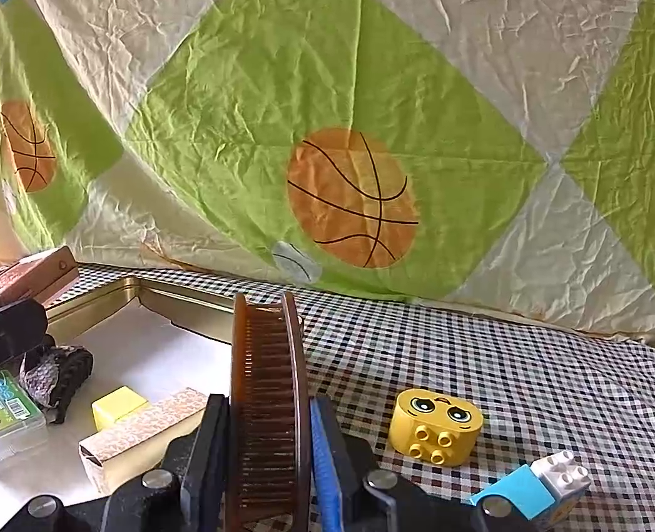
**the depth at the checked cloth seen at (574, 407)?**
Around 295 millimeters.

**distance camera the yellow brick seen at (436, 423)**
Around 224 millimeters.

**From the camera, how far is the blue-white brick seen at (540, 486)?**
Around 155 millimeters.

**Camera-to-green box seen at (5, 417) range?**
Around 155 millimeters.

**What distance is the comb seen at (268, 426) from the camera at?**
Around 105 millimeters.

